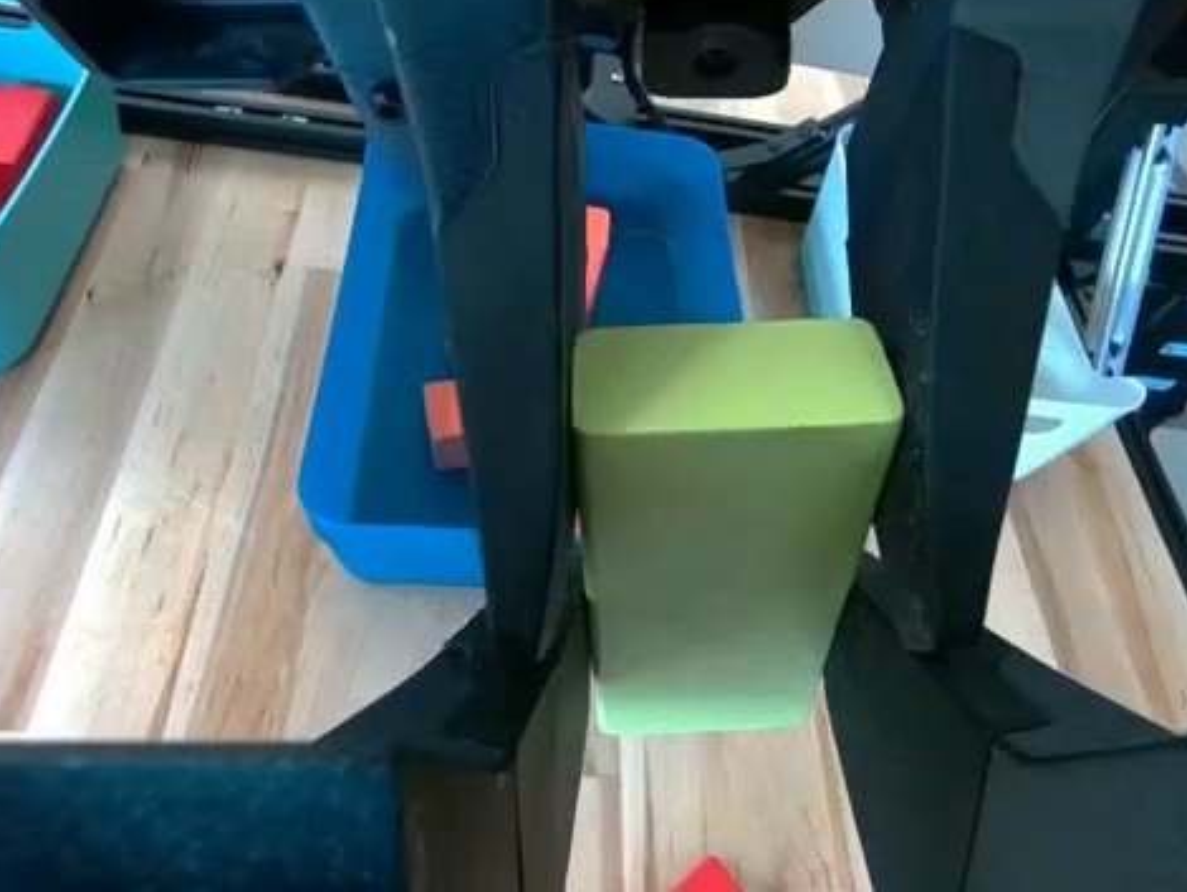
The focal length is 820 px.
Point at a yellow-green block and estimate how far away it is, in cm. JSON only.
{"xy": [736, 413], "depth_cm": 7.6}
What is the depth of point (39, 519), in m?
0.34
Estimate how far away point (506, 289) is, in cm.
6.9
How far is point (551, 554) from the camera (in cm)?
7.5
